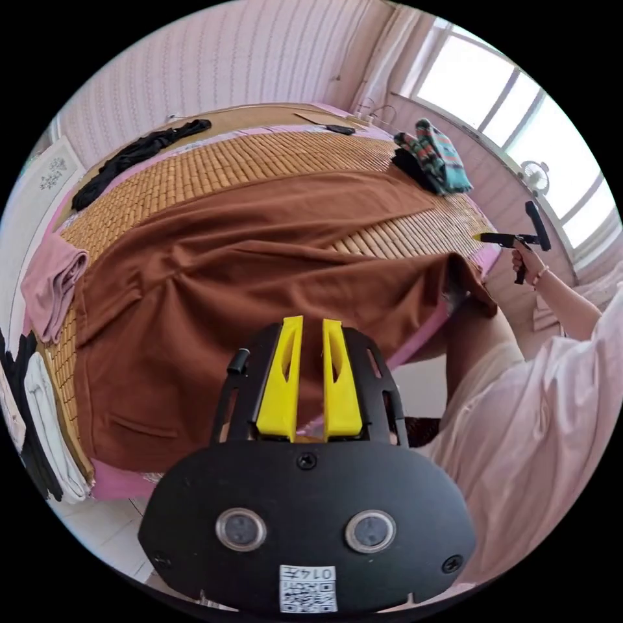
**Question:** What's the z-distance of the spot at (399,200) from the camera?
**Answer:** 0.377 m.

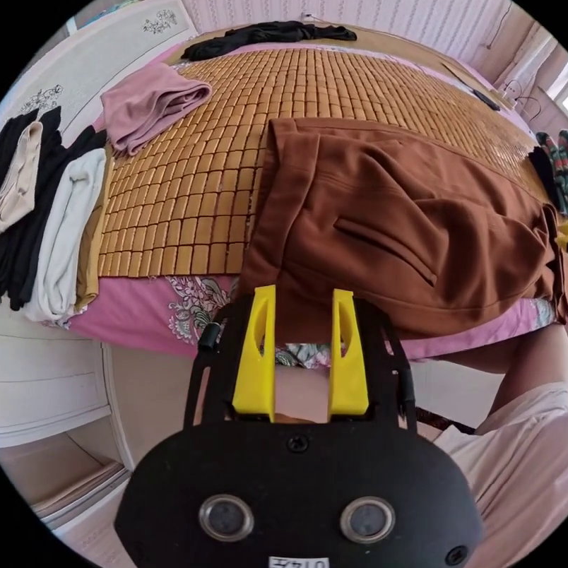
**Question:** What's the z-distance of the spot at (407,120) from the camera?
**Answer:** 0.242 m.

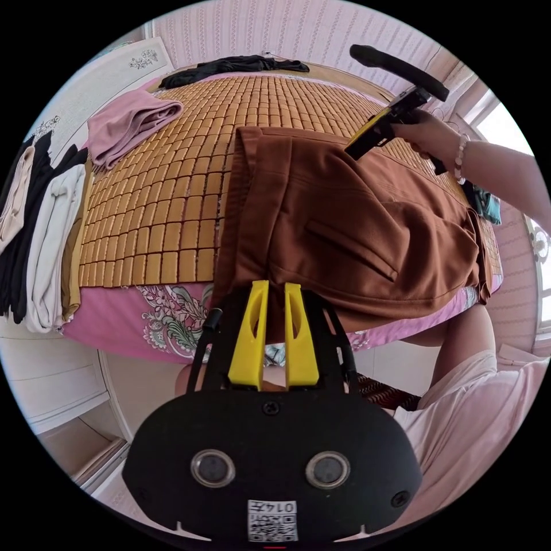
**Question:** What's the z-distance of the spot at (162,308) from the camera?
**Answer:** 0.140 m.

